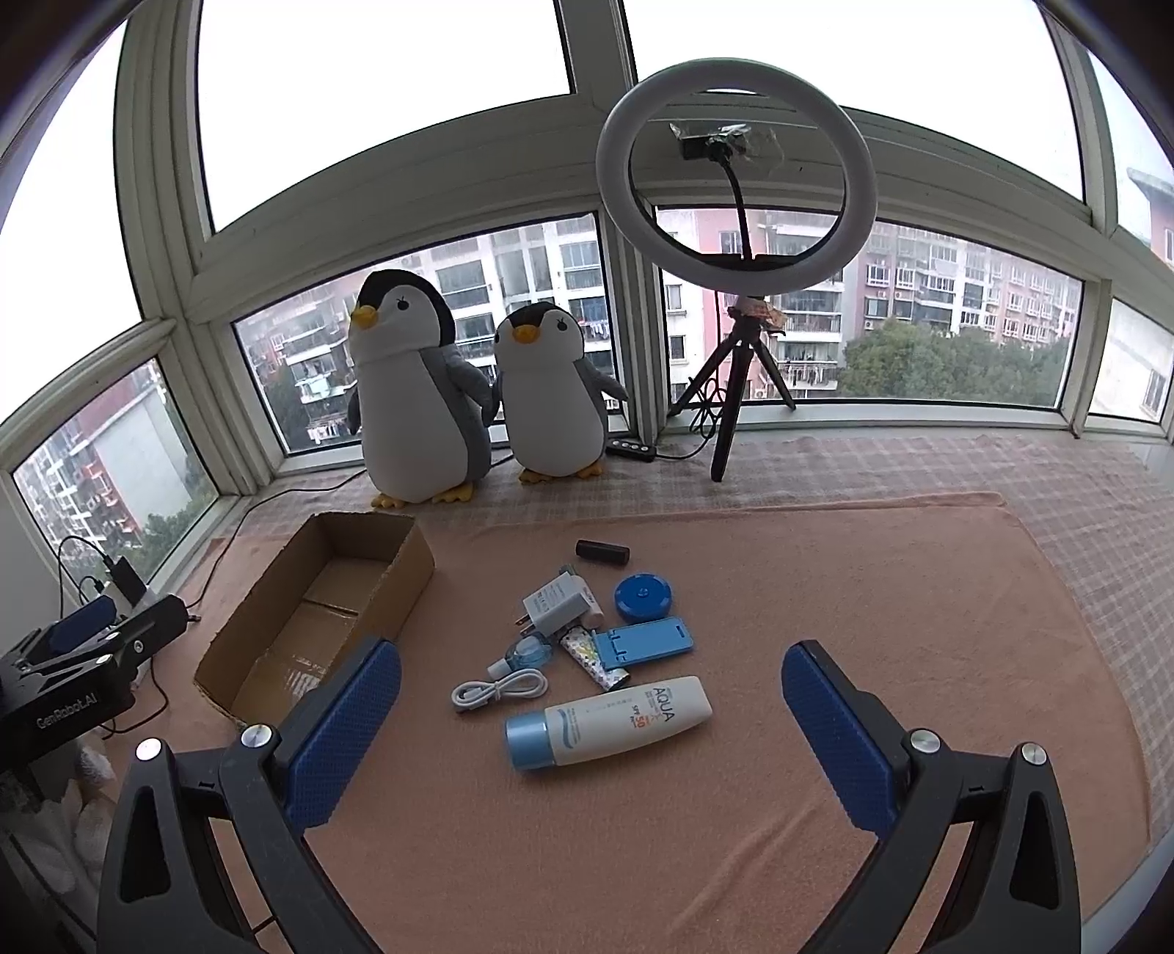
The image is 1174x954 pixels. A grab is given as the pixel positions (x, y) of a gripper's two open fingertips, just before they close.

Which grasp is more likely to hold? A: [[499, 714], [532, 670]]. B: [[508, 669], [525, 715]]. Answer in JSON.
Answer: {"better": "B", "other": "blocked"}

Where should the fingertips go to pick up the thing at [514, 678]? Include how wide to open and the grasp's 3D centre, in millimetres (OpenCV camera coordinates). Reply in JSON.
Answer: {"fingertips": [[450, 706], [554, 677]], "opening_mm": 90, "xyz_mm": [-71, 146, 336]}

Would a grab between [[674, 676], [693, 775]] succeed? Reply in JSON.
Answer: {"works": false, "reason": "off_balance"}

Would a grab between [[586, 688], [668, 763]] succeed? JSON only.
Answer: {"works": true}

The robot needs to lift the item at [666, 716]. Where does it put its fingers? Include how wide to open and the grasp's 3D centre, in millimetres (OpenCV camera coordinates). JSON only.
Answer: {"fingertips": [[599, 691], [624, 768]], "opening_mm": 67, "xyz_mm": [15, 157, 299]}

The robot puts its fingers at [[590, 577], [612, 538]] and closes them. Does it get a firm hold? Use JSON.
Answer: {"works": true}

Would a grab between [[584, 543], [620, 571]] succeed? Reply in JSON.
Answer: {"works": false, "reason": "slips"}

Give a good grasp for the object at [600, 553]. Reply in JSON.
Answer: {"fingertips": [[594, 575], [612, 540]]}

